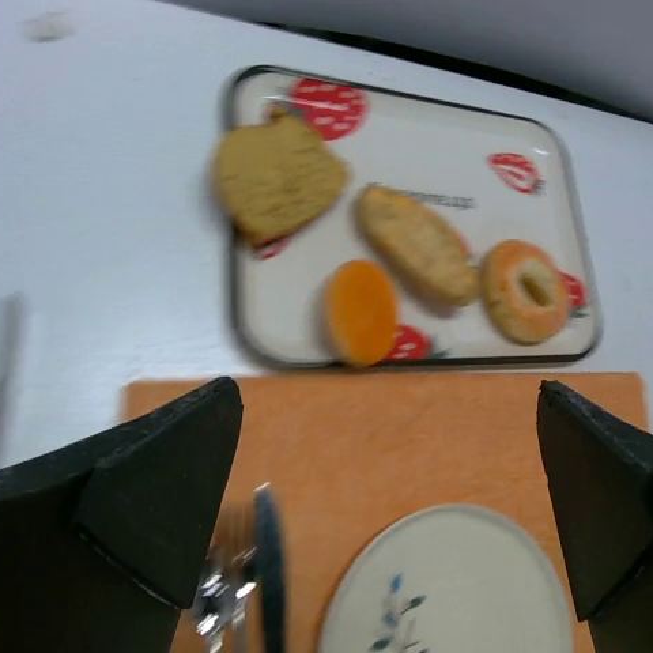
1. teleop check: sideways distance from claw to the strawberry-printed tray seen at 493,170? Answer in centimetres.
I'd say 9.1 centimetres to the right.
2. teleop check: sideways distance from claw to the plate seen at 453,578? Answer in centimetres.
I'd say 4.1 centimetres to the right.
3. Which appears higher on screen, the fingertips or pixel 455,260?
Pixel 455,260 is higher in the 2D image.
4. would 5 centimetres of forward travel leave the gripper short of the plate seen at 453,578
nope
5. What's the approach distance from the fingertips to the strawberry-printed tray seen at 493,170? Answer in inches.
Close to 15.4 inches.
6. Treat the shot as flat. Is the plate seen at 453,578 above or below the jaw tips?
In the shot, the plate seen at 453,578 is below the jaw tips.
